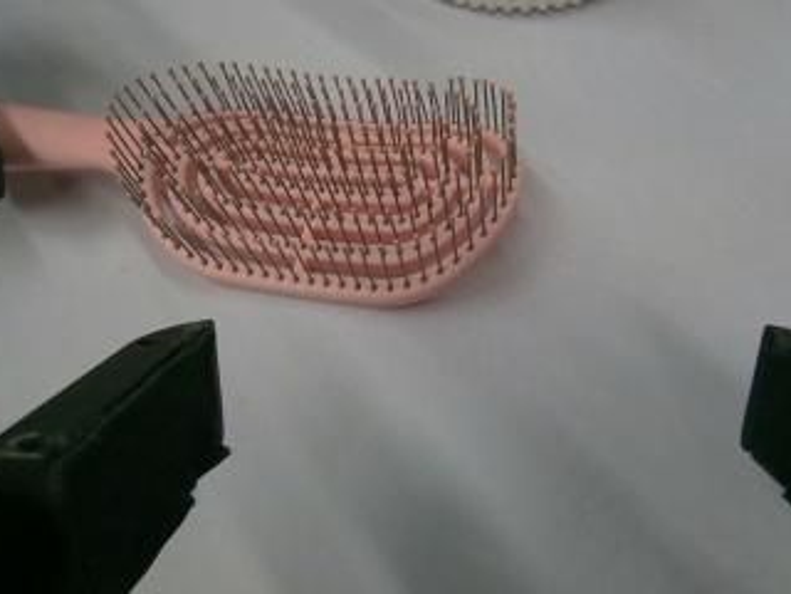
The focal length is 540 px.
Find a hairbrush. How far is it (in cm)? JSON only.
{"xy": [325, 186], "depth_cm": 16.5}
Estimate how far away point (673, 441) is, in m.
0.129
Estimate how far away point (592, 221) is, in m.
0.166
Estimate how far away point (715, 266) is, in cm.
15.3
